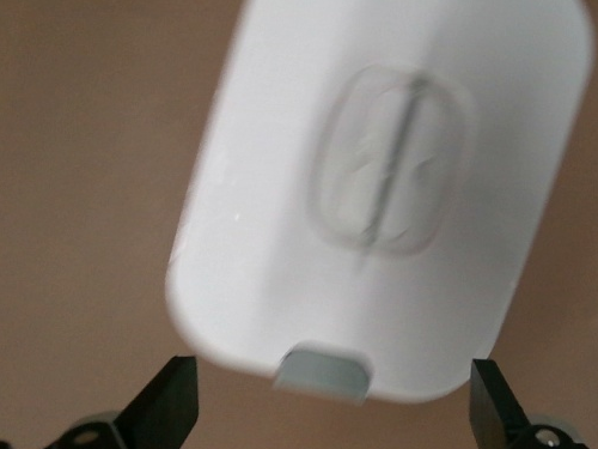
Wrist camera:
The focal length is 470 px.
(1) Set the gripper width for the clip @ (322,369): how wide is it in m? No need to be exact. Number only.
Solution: 0.03
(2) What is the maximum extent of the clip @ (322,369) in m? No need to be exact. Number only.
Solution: 0.06
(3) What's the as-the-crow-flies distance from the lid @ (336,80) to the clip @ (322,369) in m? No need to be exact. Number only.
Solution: 0.20
